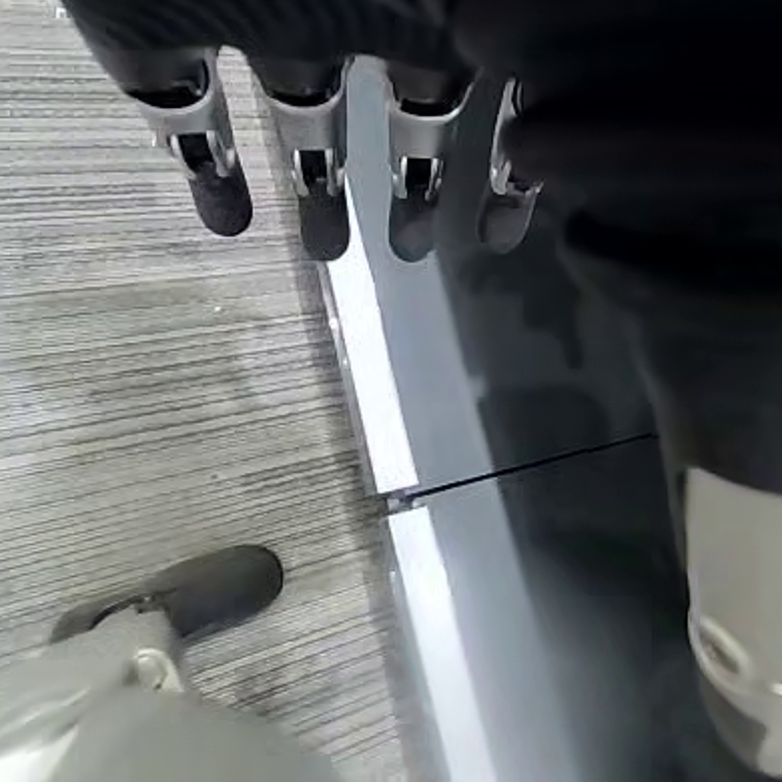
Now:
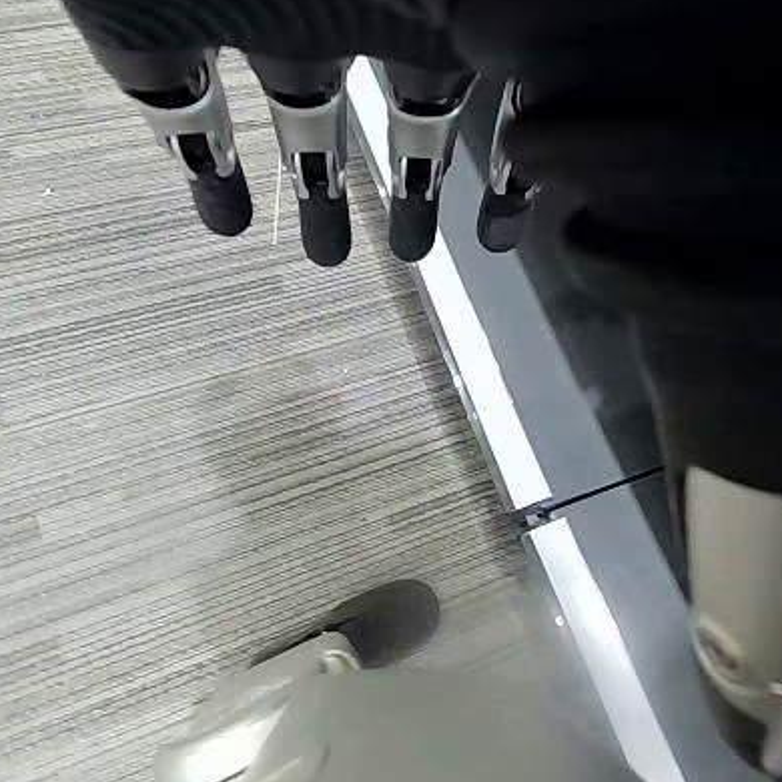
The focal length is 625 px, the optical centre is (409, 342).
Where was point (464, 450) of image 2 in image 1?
[336, 414]
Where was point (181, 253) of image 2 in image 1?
[30, 134]
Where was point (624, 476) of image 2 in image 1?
[492, 470]
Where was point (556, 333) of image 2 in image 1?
[453, 309]
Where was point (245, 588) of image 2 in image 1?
[62, 538]
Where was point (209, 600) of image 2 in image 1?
[15, 548]
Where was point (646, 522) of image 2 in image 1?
[507, 517]
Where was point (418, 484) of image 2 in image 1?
[282, 444]
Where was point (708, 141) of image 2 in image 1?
on the gripper
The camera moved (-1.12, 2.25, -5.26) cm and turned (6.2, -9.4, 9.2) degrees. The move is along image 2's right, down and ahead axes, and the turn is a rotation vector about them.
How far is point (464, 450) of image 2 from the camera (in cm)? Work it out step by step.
Match in image 1: (336, 414)
Lens distortion: small
Corrected for the turn = (336, 414) rotated by (-6.2, 9.4, -9.2) degrees = (456, 486)
Disparity in y = 486 - 450 = 36 px
Pixels from centre = 486 - 342 = 144 px
Depth = (focal length * move down - pixels from centre * move ahead) / disparity = (625 * 2.25 - 144 * (-5.26)) / 36 = (1406.25 - (-757.44)) / 36 = 2163.69 / 36 = 60.1 cm
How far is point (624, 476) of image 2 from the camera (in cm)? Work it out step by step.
Match in image 1: (492, 470)
Lens distortion: small
Corrected for the turn = (492, 470) rotated by (-6.2, 9.4, -9.2) degrees = (630, 524)
Disparity in y = 524 - 476 = 48 px
Pixels from centre = 524 - 342 = 182 px
Depth = (focal length * move down - pixels from centre * move ahead) / disparity = (625 * 2.25 - 182 * (-5.26)) / 48 = (1406.25 - (-957.32)) / 48 = 2363.57 / 48 = 49.2 cm
